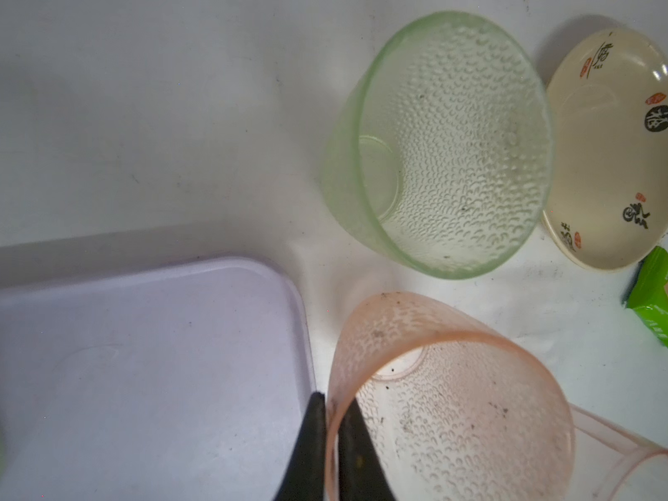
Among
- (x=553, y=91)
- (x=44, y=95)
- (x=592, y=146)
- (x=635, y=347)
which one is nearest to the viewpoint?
(x=44, y=95)

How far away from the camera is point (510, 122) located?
10.1 centimetres

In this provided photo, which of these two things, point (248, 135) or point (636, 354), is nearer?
point (248, 135)

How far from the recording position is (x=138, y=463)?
0.135 meters

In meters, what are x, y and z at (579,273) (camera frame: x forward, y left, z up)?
(0.218, -0.188, -0.016)

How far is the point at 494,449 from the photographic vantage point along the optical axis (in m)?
0.103

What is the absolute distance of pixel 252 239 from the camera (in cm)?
14.2

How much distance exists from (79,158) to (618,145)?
13.34 inches

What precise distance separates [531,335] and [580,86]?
0.167 meters

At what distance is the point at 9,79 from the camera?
4.29 inches

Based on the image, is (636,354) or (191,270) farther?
(636,354)

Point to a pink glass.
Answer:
[451,412]

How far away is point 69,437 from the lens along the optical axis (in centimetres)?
12.5

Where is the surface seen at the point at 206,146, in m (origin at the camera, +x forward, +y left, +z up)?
(0.132, 0.061, 0.046)

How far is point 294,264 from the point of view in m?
0.150

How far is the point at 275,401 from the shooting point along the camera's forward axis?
15.2 cm

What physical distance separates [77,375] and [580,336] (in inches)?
12.70

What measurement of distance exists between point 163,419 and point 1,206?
110 millimetres
